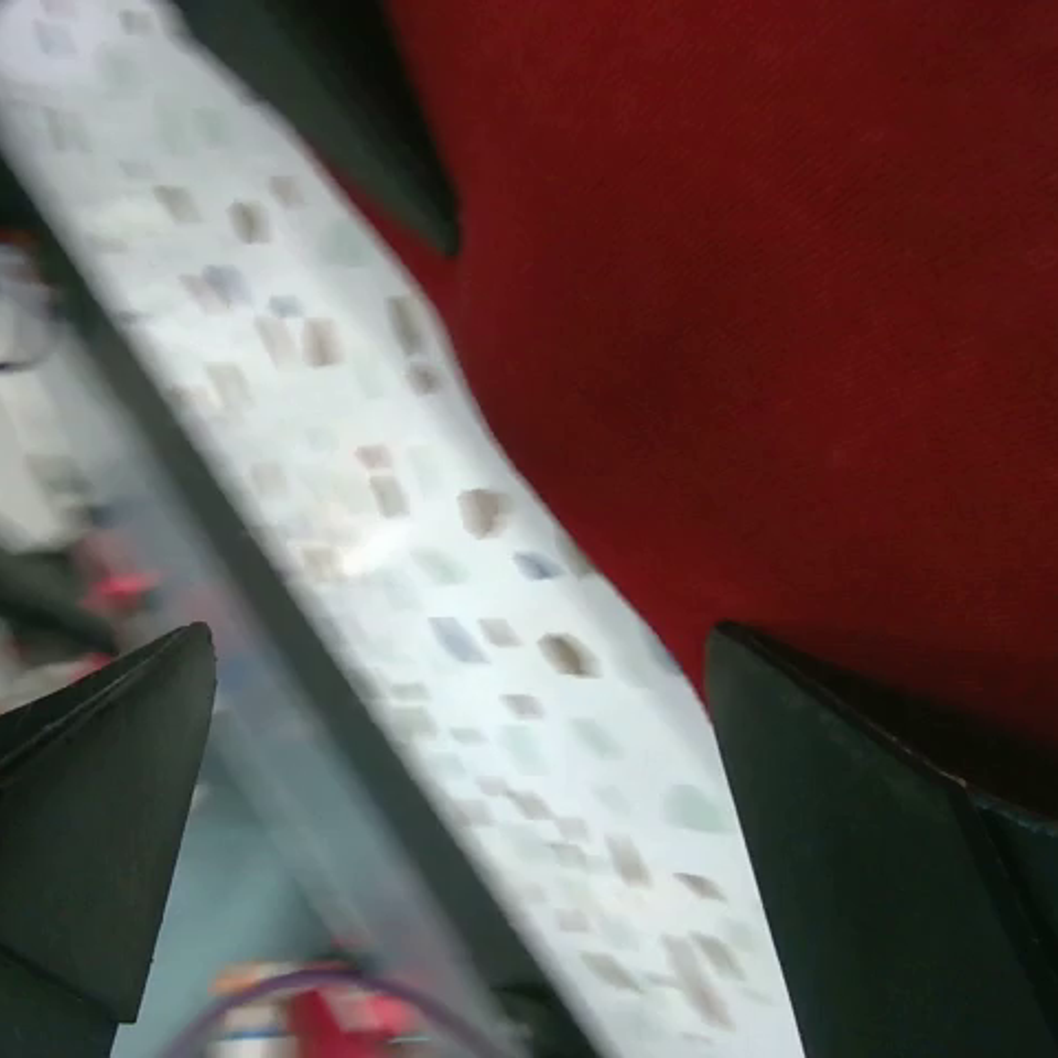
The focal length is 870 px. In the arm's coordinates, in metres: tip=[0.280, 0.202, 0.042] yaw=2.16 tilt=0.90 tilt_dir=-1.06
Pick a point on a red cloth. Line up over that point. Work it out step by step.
Red cloth: at (799, 296)
Going straight down, the gripper lands at: (600, 559)
Gap right in the picture ≈ 0.024 m
Gap up in the picture ≈ 0.068 m
Picture right, in the arm's axes = (cos(yaw), sin(yaw)) = (cos(2.16), sin(2.16)) = (-0.556, 0.831)
Picture up, in the arm's axes = (-sin(yaw), cos(yaw)) = (-0.831, -0.556)
Move = gap right × picture right + gap up × picture up = 0.024 × (-0.556, 0.831) + 0.068 × (-0.831, -0.556) = (-0.070, -0.018) m
Target = tip + move = (0.280, 0.202) + (-0.070, -0.018) = (0.210, 0.184) m
Distance to move = √((-0.070)² + (-0.018)²) = 0.072 m
Already lined up (within 0.02 m)? 0.072 ≥ 0.02, so no
